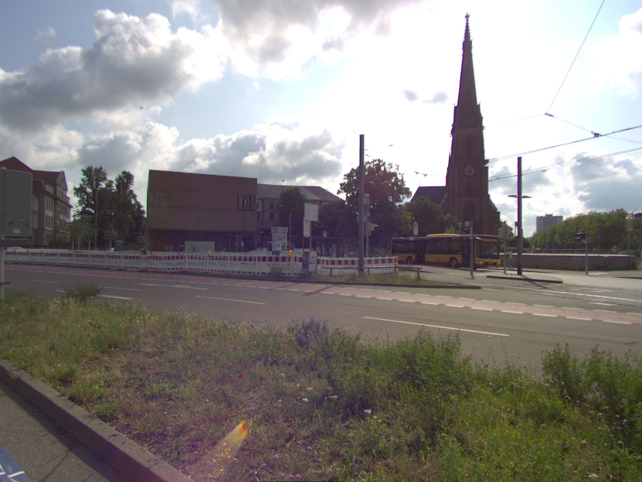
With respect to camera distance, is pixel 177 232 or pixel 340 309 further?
pixel 177 232

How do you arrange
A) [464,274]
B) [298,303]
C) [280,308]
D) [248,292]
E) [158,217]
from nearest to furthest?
[280,308] < [298,303] < [248,292] < [464,274] < [158,217]

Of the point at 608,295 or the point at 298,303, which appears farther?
the point at 608,295

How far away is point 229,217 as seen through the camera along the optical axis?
3398 cm

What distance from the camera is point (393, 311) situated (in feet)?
33.4

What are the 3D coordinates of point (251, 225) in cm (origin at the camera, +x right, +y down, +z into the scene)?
(-611, -127, 3483)

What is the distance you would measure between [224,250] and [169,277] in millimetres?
16581

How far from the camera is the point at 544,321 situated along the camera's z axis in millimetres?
9010

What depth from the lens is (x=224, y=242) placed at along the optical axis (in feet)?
124

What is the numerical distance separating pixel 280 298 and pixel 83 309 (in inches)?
221

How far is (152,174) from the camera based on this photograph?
3150 centimetres

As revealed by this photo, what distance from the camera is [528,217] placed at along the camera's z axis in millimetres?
24973

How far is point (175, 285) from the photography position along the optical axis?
16172 mm

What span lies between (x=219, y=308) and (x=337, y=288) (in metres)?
5.82

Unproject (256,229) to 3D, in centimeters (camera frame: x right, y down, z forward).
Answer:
(-572, -96, 3503)

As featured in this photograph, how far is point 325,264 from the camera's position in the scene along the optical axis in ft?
61.6

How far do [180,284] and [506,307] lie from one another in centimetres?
1233

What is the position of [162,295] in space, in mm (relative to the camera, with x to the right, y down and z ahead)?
(-5323, 1753, 13140)

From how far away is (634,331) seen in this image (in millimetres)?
7990

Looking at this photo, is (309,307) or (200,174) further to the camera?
(200,174)

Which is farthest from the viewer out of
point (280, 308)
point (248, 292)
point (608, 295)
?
point (608, 295)

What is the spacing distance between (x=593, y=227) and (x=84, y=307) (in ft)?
113

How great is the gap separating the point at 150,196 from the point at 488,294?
2961 cm
